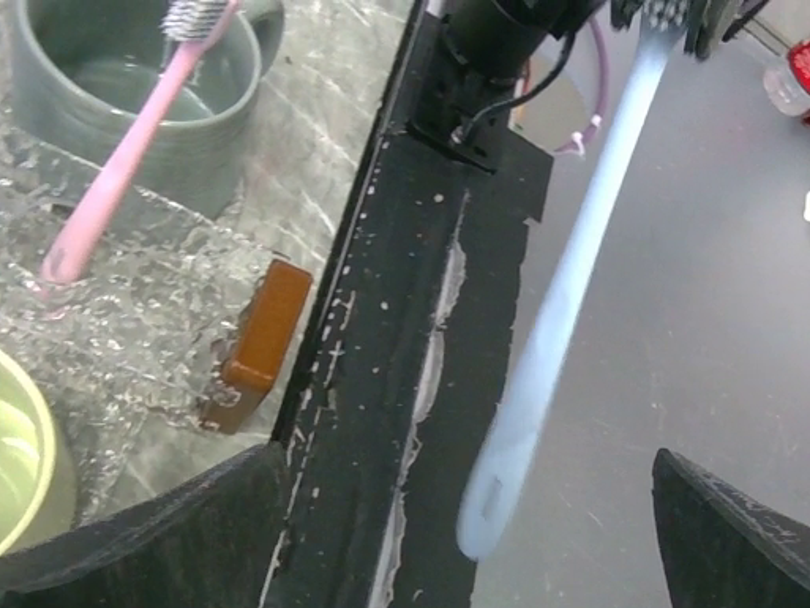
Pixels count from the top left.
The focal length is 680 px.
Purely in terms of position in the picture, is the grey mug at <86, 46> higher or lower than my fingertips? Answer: higher
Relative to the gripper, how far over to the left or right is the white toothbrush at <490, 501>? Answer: 4 mm to the right
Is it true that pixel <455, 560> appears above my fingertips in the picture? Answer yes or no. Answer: no
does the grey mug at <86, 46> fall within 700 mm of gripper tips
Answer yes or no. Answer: yes
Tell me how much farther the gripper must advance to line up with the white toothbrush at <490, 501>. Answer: approximately 21 mm
